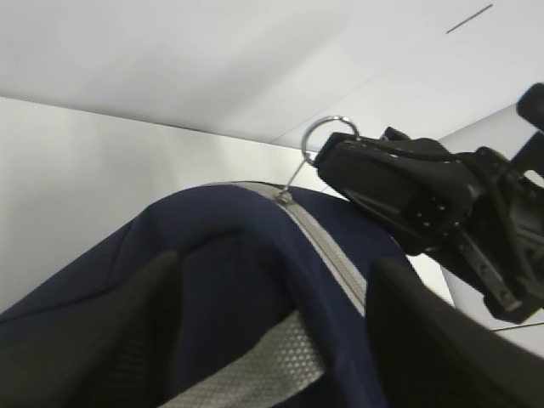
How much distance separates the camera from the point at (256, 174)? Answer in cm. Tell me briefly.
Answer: From the viewpoint of this photo, the point at (256, 174) is 48.7cm away.
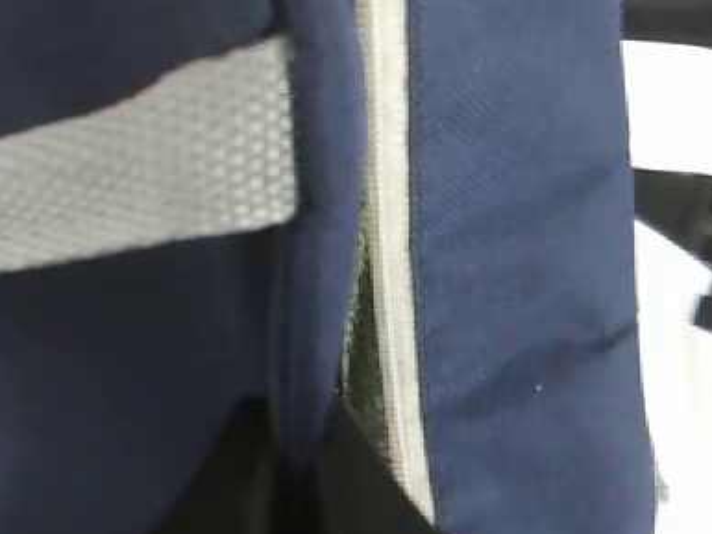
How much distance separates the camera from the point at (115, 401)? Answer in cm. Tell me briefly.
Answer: From the viewpoint of this photo, the point at (115, 401) is 11.2cm away.
